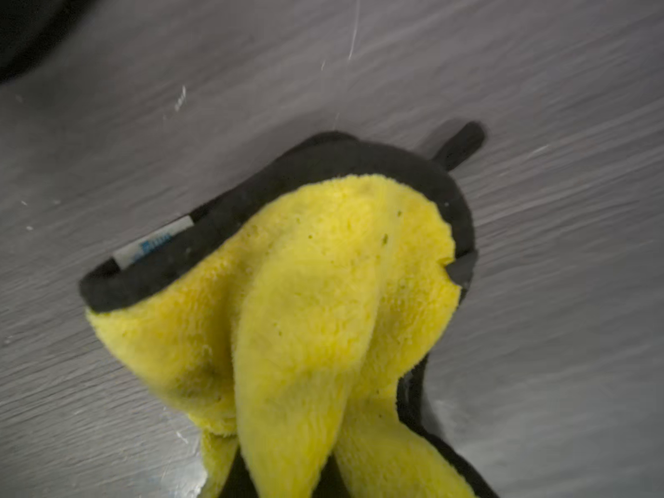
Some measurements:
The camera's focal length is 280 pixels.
(1) What distance separates the surface at (116,401) from the surface at (457,62)?
Solution: 21.8cm.
(2) What distance separates the surface at (614,25) from the surface at (557,230)?
Solution: 8.0cm.
(3) What distance separates the surface at (472,330) from the surface at (457,35)?
Solution: 11.8cm.
